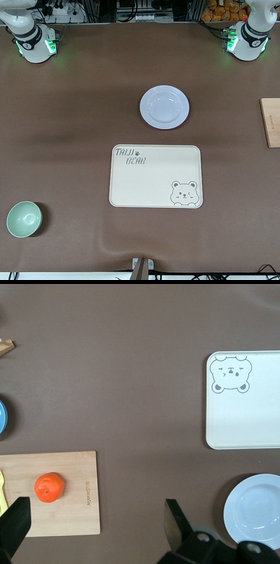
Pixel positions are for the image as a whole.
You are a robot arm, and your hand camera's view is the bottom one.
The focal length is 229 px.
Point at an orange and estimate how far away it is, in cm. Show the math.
Pixel: (49, 487)
Edge pixels: (39, 477), (59, 497)
Span in pixels = √((59 - 39)² + (497 - 477)²) = 28 px
Real span ≈ 7.5 cm
Depth = focal length · real span / span in pixels = 229 · 7.5 / 28 = 61.3 cm
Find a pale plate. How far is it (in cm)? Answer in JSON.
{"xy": [234, 511], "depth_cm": 63.3}
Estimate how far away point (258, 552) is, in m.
0.094
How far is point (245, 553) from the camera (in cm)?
9.4
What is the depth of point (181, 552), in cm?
9.2
